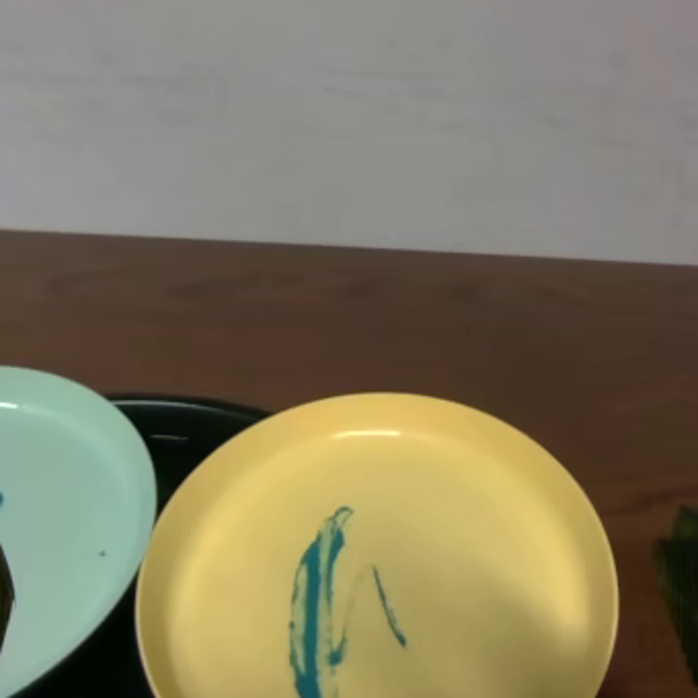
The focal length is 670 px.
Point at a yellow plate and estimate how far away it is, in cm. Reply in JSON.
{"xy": [378, 565], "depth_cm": 27.6}
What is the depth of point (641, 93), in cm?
54.4
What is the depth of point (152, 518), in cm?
28.7
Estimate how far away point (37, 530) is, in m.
0.29
